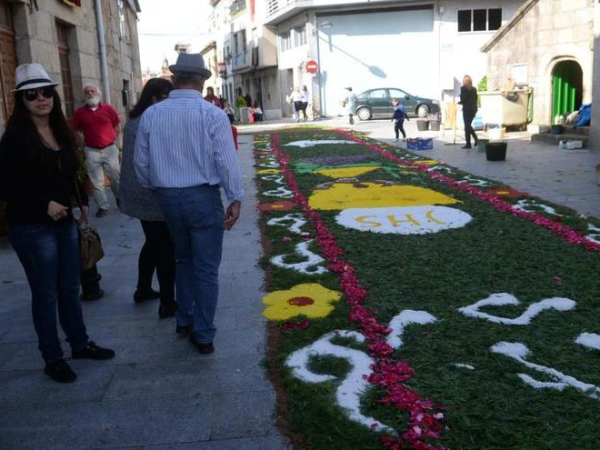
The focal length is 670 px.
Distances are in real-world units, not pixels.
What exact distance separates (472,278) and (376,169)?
7257mm

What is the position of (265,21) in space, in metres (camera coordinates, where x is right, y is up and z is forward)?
(-2.11, 12.64, 41.60)

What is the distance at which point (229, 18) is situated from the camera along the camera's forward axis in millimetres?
56359

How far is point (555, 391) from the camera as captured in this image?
344 cm

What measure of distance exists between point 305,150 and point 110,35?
5.38m

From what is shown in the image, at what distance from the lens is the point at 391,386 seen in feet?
11.7

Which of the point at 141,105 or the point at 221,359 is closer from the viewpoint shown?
the point at 221,359

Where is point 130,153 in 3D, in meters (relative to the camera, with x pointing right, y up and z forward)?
(-1.20, 0.51, 4.79)

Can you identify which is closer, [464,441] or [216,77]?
[464,441]

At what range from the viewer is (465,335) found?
4220mm

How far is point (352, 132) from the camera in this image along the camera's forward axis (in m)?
23.0

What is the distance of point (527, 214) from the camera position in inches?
310

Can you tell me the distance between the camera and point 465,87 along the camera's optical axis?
1555 cm

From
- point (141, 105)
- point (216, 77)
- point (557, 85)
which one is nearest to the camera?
point (141, 105)

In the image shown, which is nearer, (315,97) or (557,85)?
(557,85)

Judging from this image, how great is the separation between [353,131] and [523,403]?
2056cm

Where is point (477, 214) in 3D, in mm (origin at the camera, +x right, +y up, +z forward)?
(2148, 132, 8009)

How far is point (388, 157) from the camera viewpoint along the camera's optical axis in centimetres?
1444

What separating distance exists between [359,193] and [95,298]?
17.1 ft

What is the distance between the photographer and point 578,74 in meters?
18.9

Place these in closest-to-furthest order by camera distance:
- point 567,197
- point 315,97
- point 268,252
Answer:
point 268,252 < point 567,197 < point 315,97

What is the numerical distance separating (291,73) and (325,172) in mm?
29857

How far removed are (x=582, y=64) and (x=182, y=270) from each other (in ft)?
52.6
